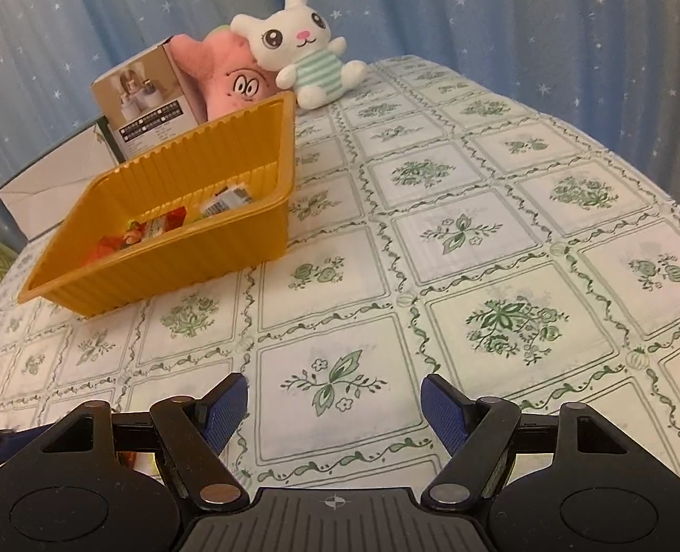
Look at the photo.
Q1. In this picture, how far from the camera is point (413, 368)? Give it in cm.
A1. 18.9 cm.

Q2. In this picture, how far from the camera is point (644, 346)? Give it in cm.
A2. 15.0 cm.

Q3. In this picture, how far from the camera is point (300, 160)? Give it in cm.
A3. 39.9 cm.

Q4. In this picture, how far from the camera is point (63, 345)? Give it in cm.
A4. 30.0 cm.

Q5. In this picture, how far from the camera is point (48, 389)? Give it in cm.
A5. 26.1 cm.

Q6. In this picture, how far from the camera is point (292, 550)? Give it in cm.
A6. 4.3 cm.

